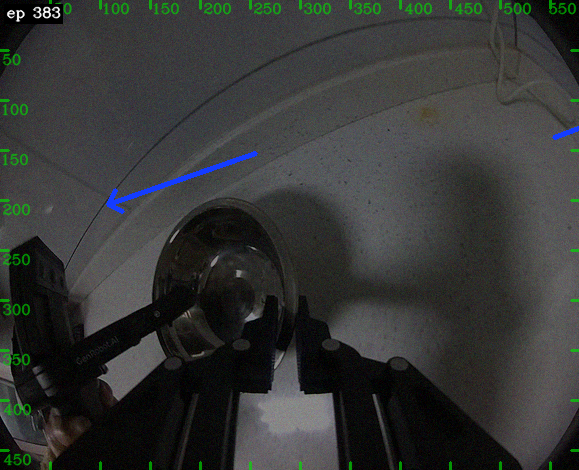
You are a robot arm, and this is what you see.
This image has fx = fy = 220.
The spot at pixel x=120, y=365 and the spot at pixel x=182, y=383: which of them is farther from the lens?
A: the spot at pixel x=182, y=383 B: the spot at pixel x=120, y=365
B
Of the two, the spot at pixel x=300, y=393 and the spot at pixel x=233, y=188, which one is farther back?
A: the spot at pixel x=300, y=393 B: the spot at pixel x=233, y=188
B
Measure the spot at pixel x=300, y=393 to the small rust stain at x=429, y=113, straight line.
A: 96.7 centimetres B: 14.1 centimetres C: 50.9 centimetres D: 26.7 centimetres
D
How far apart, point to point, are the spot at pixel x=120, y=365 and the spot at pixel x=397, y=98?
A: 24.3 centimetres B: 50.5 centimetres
B
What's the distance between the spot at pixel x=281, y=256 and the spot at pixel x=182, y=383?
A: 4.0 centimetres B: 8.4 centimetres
B
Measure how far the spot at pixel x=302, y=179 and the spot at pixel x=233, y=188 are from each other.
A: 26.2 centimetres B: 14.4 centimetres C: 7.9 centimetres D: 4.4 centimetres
C
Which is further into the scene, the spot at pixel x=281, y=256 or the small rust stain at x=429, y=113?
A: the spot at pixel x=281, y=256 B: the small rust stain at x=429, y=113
B
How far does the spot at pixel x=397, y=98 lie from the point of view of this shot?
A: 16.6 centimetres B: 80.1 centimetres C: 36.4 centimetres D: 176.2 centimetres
A
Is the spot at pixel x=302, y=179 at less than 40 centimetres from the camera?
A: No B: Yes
B
